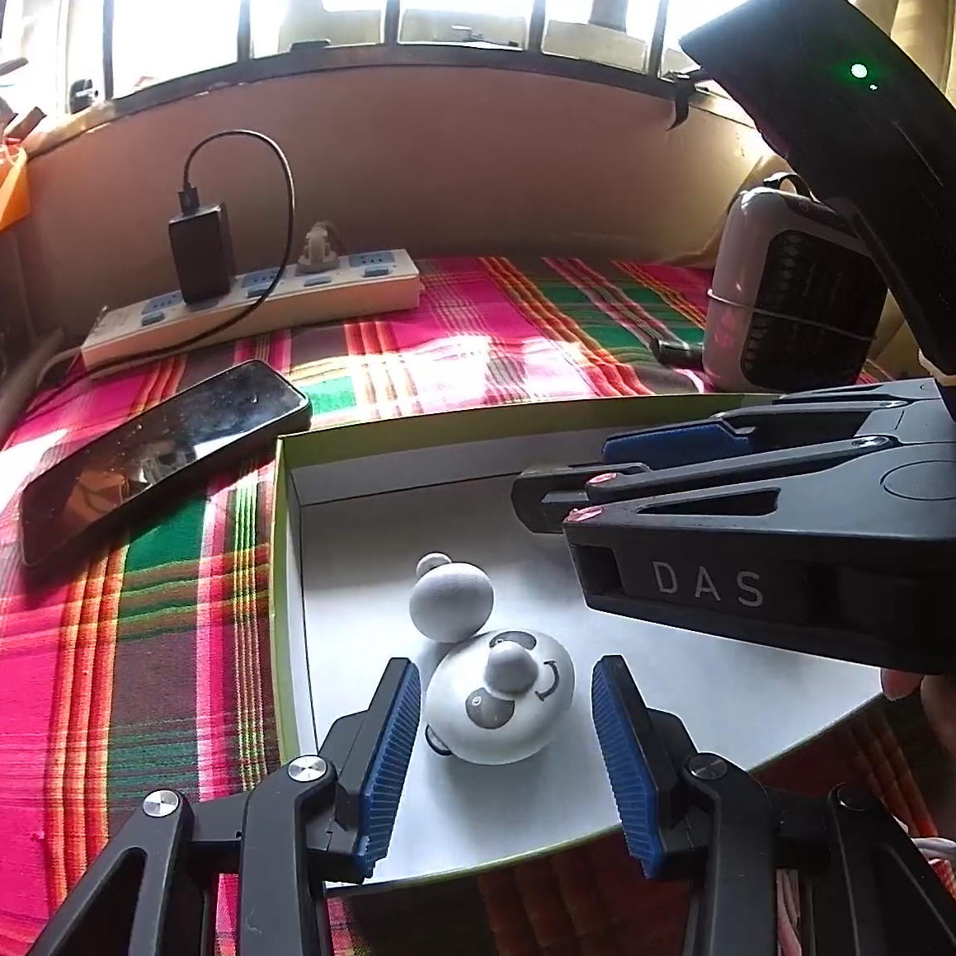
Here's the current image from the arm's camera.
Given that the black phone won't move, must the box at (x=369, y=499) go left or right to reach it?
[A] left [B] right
A

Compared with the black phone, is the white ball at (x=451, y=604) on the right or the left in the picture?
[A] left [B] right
B

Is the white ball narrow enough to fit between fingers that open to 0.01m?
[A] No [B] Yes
A

